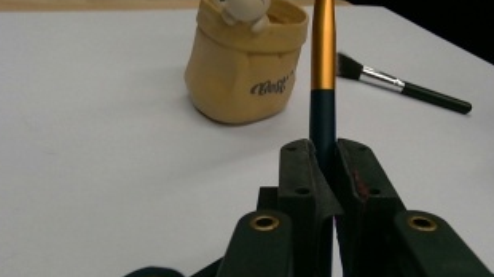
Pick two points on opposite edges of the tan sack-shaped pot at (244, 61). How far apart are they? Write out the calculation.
True size ≈ 7.4 cm
Edge pixels: (194, 35), (299, 56)
Size in the image = sqrt((299 - 194)^2 + (56 - 35)^2) = 107 px
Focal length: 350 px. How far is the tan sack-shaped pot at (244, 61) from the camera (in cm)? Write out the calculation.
Depth = focal length * true size / size in the image = 350 * 7.4 / 107 = 24.2 cm
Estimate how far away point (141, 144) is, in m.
0.222
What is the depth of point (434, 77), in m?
0.420
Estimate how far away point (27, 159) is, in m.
0.192
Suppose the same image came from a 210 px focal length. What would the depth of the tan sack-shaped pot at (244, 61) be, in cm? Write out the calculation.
Depth = focal length * true size / size in the image = 210 * 7.4 / 107 = 14.5 cm
